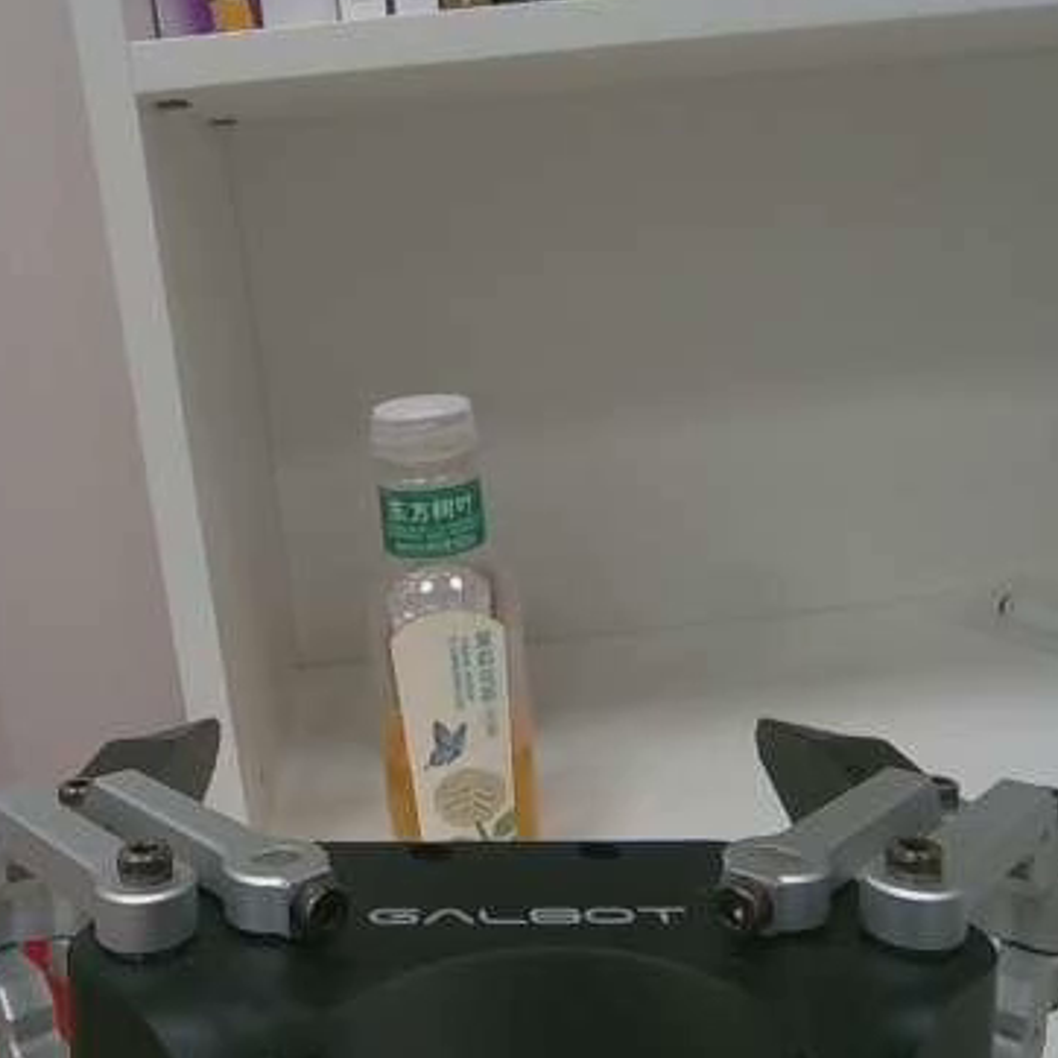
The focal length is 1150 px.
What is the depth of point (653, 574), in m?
0.717
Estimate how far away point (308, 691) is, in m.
0.690
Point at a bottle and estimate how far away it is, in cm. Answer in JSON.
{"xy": [448, 650], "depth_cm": 44.0}
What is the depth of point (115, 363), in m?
0.680
